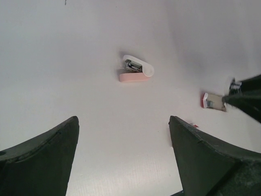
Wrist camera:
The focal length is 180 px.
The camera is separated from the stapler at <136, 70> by 34.3 cm.
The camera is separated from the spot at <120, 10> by 37.0 cm.
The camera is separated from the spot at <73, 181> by 29.4 cm.
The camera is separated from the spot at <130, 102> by 35.4 cm.
